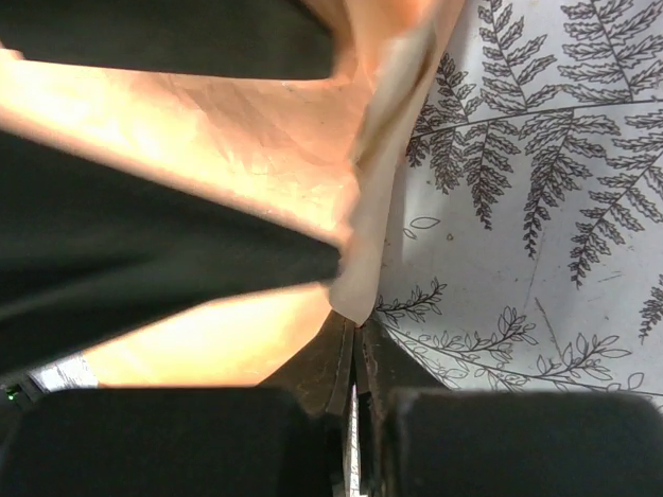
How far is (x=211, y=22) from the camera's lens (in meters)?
0.102

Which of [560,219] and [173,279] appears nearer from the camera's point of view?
[173,279]

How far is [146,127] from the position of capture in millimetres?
180

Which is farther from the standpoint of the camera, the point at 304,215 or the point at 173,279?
the point at 304,215

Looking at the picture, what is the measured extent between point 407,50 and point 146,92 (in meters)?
0.108

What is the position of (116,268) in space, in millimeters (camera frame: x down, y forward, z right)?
(3, 68, -31)

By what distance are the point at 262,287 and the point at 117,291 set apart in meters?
0.024

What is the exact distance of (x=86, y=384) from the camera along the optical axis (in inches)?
13.59

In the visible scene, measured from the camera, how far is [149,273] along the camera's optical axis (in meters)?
0.072

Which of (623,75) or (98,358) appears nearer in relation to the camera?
(623,75)

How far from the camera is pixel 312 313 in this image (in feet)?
0.526

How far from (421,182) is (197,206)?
0.247 ft

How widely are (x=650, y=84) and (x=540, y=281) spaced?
0.162 ft

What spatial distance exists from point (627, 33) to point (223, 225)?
0.088 meters

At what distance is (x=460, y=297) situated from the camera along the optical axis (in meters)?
0.128

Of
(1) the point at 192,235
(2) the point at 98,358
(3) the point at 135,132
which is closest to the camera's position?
(1) the point at 192,235

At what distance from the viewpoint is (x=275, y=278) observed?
82 millimetres

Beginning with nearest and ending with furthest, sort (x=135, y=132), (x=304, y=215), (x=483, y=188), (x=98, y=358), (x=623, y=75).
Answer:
(x=623, y=75) < (x=483, y=188) < (x=304, y=215) < (x=135, y=132) < (x=98, y=358)

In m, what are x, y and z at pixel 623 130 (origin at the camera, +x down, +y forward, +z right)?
(-0.025, 0.093, 0.062)

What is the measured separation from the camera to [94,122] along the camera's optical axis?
19.6 centimetres

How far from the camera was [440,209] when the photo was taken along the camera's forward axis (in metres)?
0.125

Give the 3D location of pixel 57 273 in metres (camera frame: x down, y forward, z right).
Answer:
(0.004, 0.067, -0.039)
